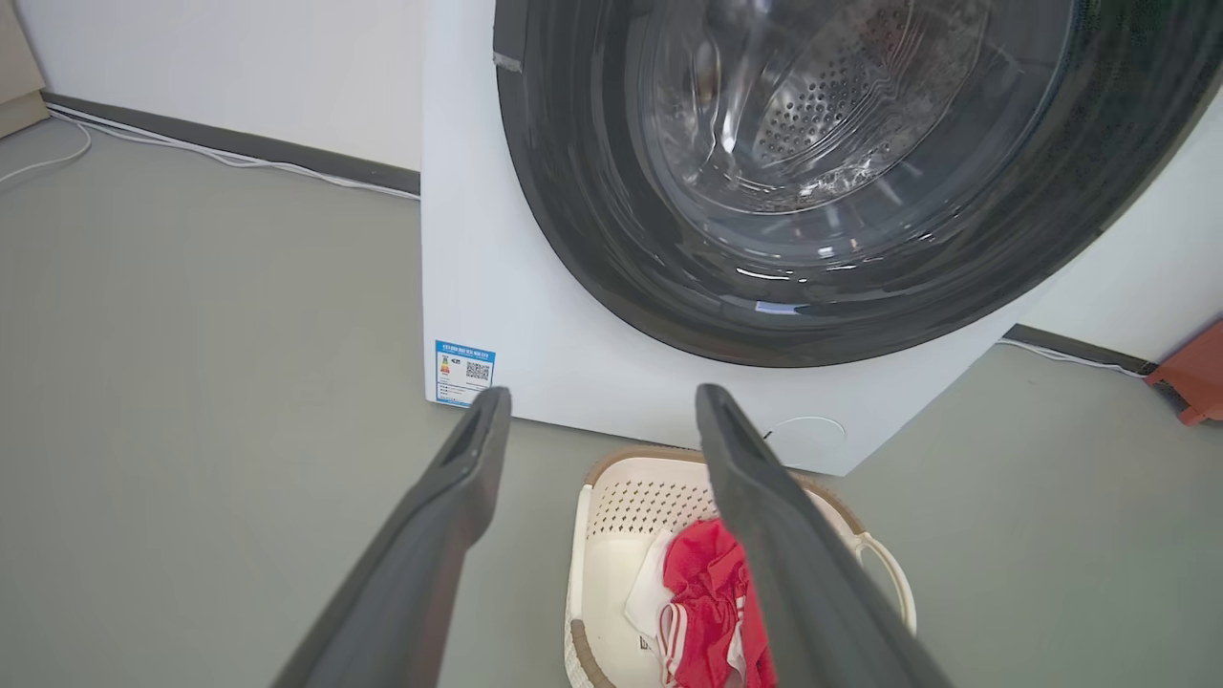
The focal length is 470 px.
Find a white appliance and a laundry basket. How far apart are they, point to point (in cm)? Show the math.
White appliance: at (524, 333), depth ≈ 52.0 cm
Laundry basket: at (647, 493), depth ≈ 52.7 cm
Difference in the image plane ≈ 22.8 cm
Depth difference = 52.7 − 52.0 = 0.7 cm
Straight-line distance = √(difference in the image plane² + depth difference²) = √(22.8² + 0.7²) = 22.8 cm
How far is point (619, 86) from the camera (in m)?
0.350
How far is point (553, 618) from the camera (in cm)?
48.5
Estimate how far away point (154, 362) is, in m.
0.581
